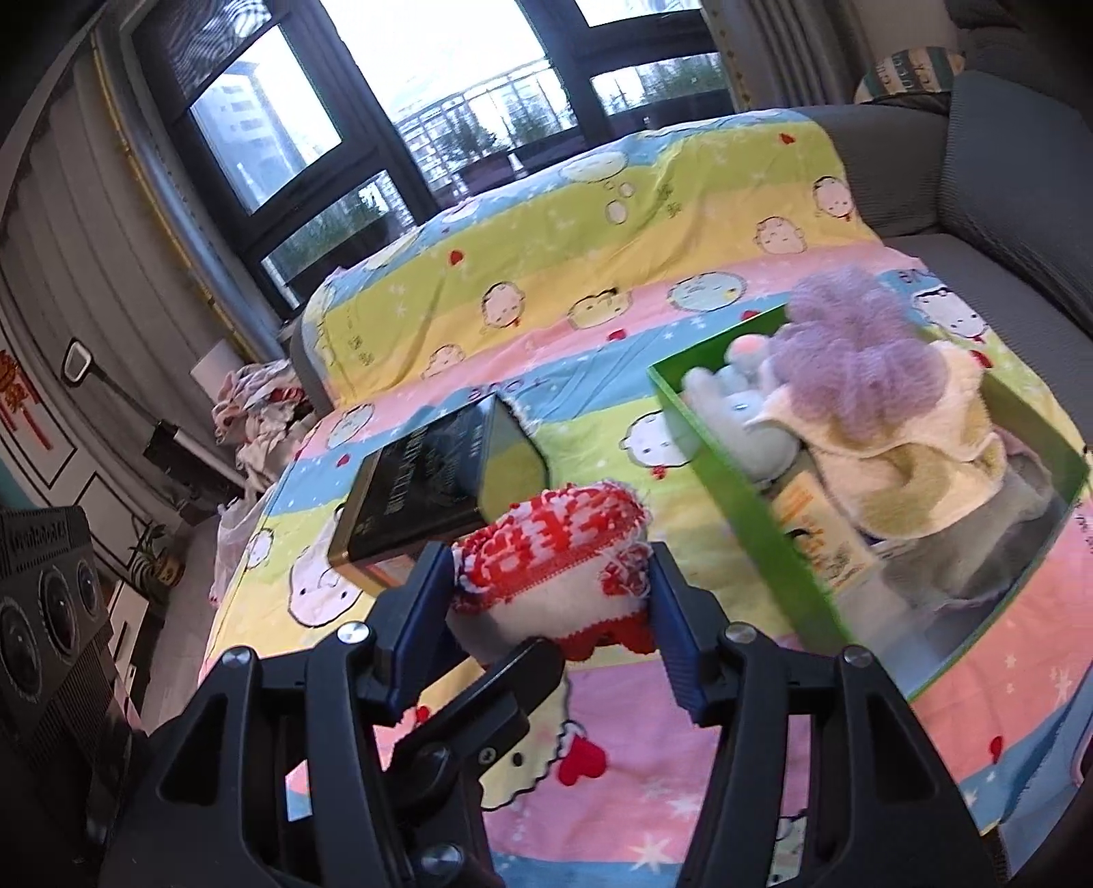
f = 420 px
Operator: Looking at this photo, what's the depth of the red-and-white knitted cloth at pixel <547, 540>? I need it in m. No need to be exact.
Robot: 0.10 m.
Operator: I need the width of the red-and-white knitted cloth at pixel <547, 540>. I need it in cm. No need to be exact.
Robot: roughly 5 cm
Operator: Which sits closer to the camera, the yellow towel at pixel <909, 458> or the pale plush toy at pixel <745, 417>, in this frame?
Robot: The yellow towel, I think.
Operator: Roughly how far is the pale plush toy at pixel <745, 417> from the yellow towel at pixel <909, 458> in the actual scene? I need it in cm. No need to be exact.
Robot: The distance is about 10 cm.
